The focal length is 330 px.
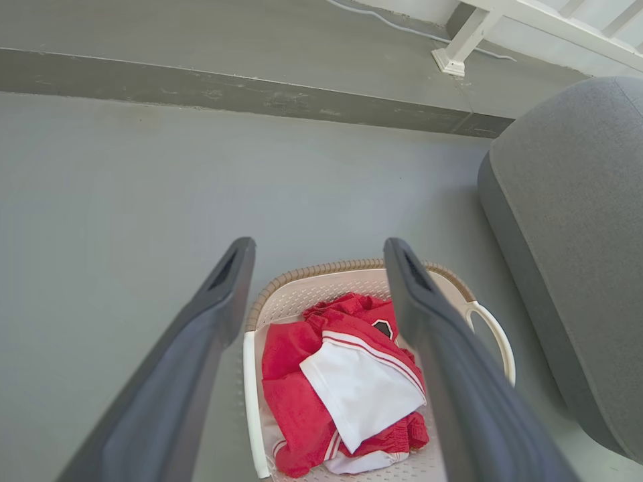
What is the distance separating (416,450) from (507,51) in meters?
1.06

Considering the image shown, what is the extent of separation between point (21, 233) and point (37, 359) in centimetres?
14.9

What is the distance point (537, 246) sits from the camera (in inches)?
20.44

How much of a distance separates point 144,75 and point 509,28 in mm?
950

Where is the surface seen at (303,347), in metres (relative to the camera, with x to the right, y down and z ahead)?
(-0.021, 0.126, 0.390)

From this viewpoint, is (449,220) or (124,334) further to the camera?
(449,220)

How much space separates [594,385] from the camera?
17.86 inches

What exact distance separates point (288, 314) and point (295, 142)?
31.5cm

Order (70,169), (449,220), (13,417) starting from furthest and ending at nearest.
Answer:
(449,220), (70,169), (13,417)

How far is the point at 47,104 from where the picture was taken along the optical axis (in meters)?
0.43

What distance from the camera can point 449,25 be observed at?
804mm

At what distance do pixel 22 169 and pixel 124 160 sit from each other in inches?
4.76

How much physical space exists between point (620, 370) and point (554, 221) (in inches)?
8.33

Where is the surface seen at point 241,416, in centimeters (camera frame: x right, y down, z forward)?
(-9.2, 20.2, 37.6)

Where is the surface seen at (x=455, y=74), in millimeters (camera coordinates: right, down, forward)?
(309, -386, 750)

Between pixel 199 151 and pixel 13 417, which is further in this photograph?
pixel 199 151

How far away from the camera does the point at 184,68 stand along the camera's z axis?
1.504 feet

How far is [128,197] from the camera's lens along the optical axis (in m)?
0.42

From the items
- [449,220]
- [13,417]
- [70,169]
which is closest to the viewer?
[13,417]

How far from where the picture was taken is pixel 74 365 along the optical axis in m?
0.33

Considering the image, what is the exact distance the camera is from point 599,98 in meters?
0.45

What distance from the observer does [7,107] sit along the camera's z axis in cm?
40.5
